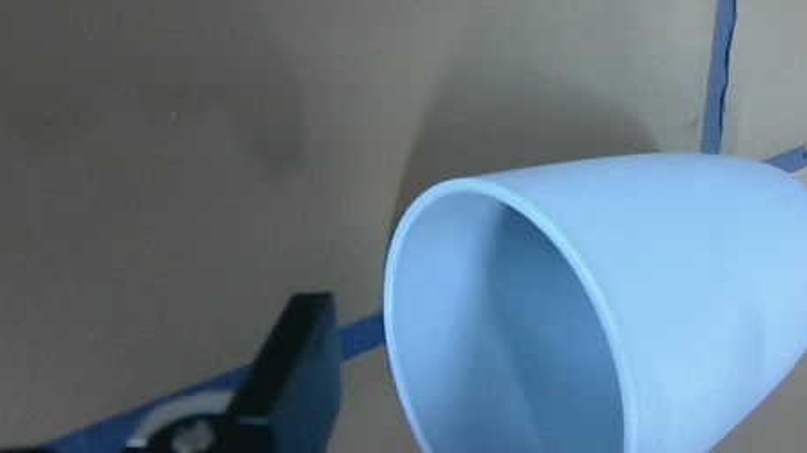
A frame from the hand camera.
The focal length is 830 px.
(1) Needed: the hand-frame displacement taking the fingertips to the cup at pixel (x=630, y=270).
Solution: right by 9mm; up by 8mm; forward by 1mm
